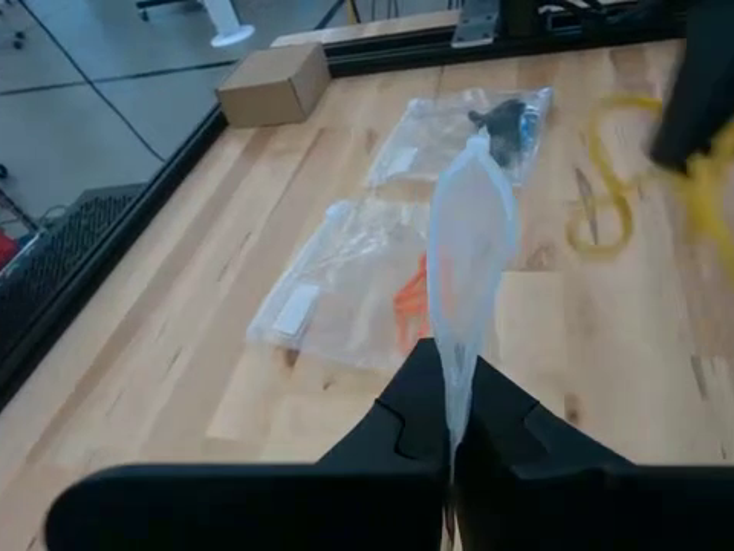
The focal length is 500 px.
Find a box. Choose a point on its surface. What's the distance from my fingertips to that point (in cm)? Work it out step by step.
Where the fingertips would meet: pixel (442, 366), depth ~ 11.0 cm
Box: pixel (268, 94), depth ~ 57.4 cm
Ahead = object depth - fingertip depth = 57.4 - 11.0 = 46.4 cm
Right of the fingertips ~ -15.9 cm
Down from the fingertips ~ -23.5 cm
Total distance = sqrt(ahead**2 + right**2 + down**2) = sqrt(46.4**2 + (-15.9)**2 + (-23.5)**2) = 54.4 cm
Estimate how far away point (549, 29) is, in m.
0.572
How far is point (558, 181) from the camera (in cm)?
41.6
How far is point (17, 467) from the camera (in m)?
0.334
